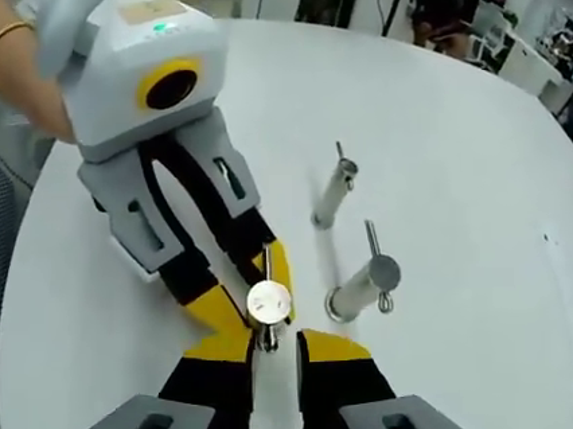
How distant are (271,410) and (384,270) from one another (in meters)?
0.107

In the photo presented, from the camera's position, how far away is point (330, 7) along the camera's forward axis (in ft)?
5.181

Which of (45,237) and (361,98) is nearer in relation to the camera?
(45,237)

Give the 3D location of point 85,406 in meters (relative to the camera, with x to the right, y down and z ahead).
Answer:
(-0.125, 0.127, 0.115)

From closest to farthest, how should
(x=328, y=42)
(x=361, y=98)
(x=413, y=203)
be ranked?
1. (x=413, y=203)
2. (x=361, y=98)
3. (x=328, y=42)

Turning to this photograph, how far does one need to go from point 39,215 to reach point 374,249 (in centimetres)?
26.0

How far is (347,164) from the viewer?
0.169m

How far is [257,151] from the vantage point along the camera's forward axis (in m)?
0.250

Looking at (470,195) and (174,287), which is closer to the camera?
(174,287)

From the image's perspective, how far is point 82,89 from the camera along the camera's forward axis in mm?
74

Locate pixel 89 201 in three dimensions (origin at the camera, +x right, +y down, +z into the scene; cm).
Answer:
(-16.2, -1.0, 19.4)

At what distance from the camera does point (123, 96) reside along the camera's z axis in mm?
80

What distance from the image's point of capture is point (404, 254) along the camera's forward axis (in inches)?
8.53

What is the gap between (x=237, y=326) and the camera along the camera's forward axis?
132mm

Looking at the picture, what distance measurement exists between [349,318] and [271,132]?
18.2 cm

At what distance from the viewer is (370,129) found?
294 mm

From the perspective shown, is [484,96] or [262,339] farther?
[484,96]

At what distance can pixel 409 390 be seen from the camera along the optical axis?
6.22 inches

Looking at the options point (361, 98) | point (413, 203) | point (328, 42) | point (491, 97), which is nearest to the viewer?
point (413, 203)

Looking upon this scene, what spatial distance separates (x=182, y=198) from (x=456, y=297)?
0.241m

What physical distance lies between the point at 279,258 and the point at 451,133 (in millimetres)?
317

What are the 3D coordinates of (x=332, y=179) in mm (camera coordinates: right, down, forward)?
(30, -22, 180)

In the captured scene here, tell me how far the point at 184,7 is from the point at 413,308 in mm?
232
